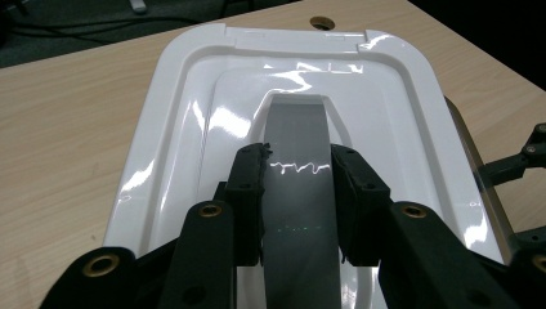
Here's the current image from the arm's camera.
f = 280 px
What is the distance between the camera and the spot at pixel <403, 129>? Approximately 6.2 inches
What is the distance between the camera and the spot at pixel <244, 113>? Approximately 6.3 inches
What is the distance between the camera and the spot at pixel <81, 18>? Approximately 58.5 inches
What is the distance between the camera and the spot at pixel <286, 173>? Approximately 3.7 inches
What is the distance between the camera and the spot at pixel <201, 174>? Approximately 5.3 inches
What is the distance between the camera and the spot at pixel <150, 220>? Approximately 4.3 inches
